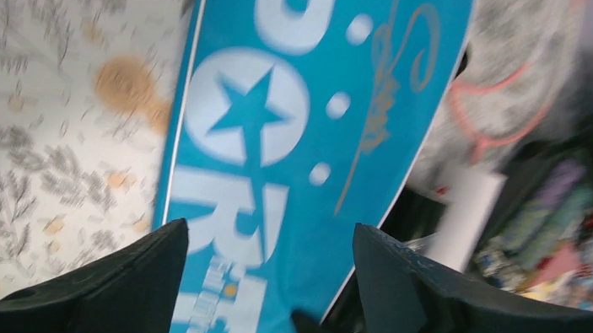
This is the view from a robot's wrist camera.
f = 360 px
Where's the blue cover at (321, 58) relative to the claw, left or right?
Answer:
Right.
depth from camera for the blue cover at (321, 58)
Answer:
32.4 centimeters.
